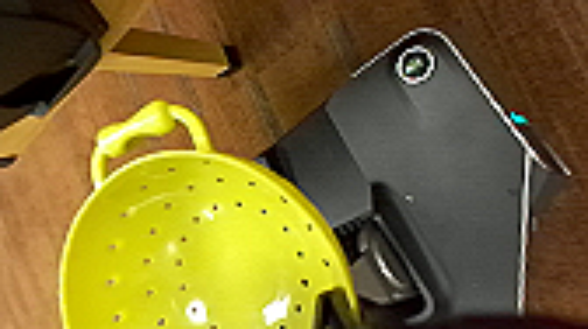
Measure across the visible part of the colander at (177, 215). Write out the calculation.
Physical span ≈ 11.4 cm
Edges: (78, 215), (320, 215)
Apparent span = 320 - 78 = 242 px
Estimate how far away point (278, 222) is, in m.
0.159
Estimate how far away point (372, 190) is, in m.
0.553
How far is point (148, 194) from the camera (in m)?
0.158
